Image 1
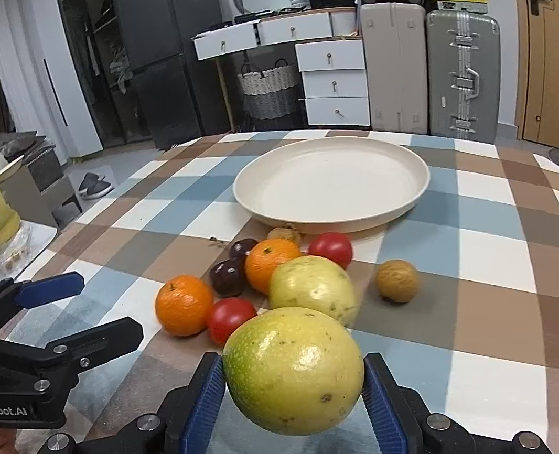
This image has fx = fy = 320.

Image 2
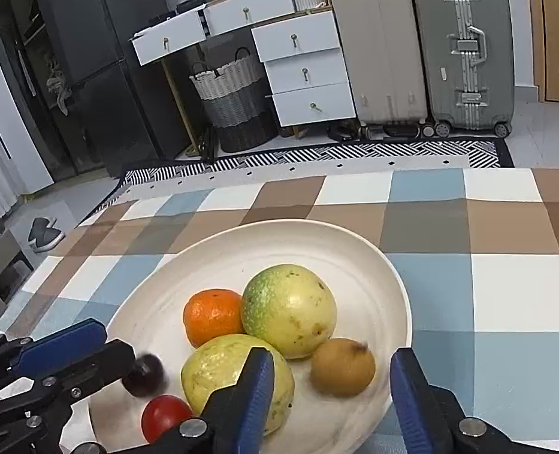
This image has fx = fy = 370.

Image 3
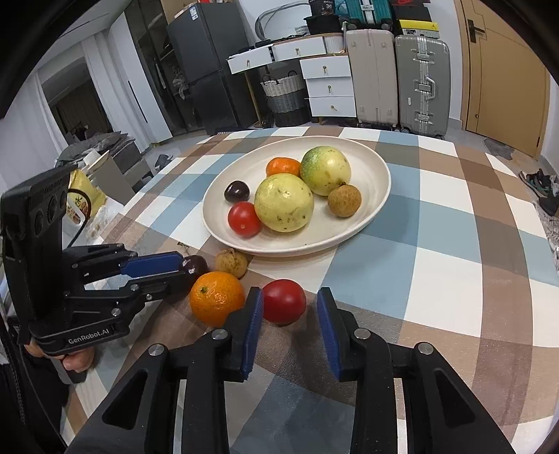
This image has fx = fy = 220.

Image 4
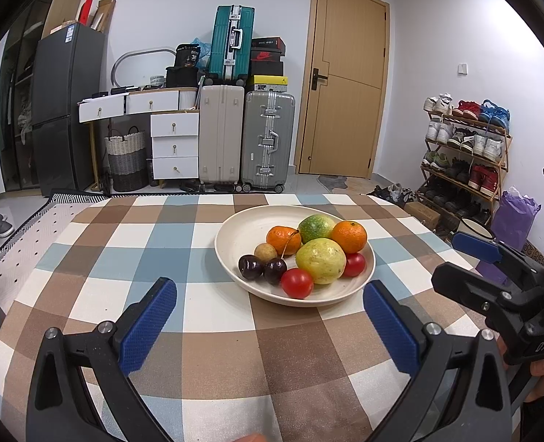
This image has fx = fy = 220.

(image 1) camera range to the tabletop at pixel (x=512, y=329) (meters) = 0.176
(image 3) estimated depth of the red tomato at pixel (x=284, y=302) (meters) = 0.133
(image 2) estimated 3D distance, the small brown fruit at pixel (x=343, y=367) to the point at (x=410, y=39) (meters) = 1.645
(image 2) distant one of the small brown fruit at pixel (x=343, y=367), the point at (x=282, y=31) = point at (x=282, y=31)
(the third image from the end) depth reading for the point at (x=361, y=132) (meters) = 1.770
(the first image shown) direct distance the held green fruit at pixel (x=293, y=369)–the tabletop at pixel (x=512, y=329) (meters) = 0.183
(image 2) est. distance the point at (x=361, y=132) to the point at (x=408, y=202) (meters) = 1.549
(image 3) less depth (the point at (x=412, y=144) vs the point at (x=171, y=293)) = point at (x=171, y=293)
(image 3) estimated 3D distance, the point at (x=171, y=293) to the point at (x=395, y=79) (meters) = 1.805
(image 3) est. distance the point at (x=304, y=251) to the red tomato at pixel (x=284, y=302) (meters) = 0.050
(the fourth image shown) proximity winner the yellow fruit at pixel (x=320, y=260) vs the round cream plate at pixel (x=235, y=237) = yellow fruit
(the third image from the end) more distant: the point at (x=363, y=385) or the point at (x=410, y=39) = point at (x=410, y=39)
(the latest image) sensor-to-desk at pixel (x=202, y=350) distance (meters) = 0.191
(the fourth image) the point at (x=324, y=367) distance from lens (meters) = 0.188
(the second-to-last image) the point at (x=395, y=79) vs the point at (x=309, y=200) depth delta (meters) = 0.928
